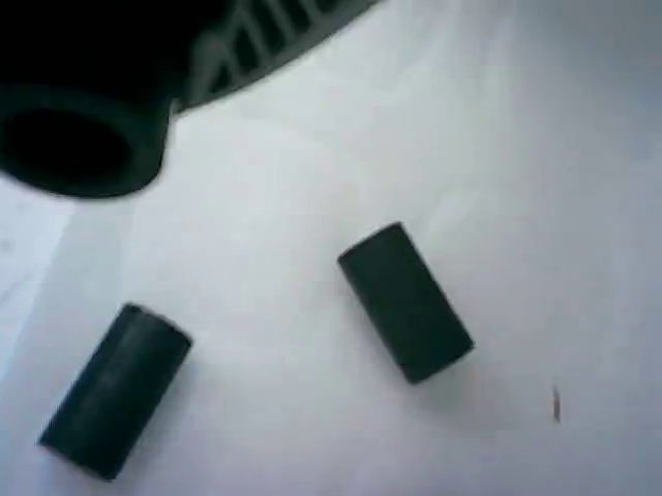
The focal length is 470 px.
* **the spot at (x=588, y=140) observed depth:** 0.157 m
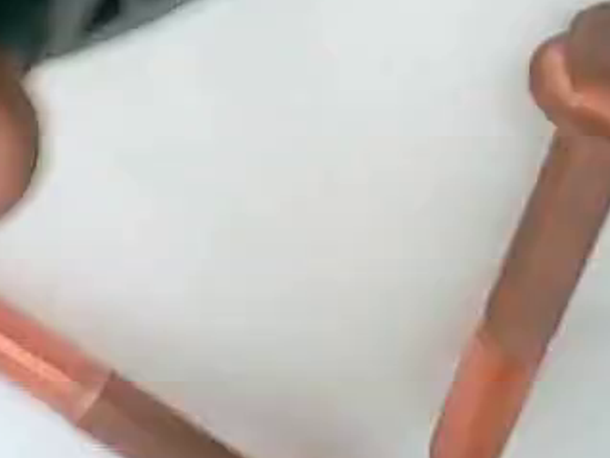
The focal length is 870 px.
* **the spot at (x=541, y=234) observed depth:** 0.109 m
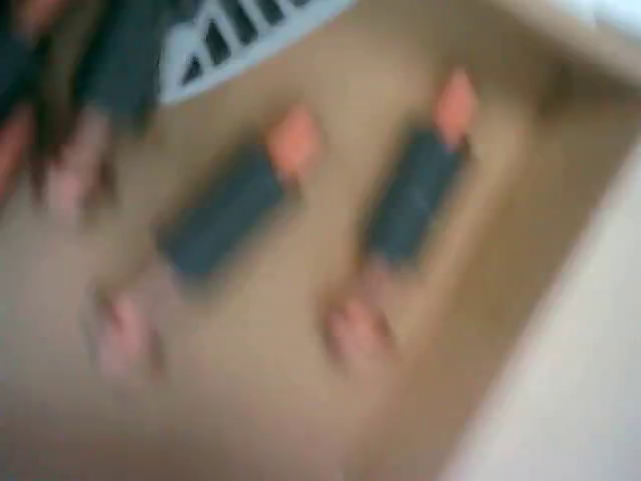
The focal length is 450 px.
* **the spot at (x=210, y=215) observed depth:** 0.137 m
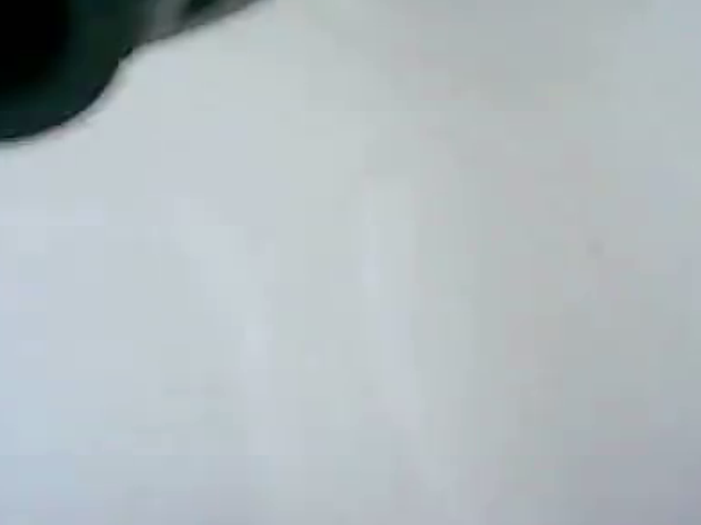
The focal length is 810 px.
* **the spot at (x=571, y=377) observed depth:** 0.107 m
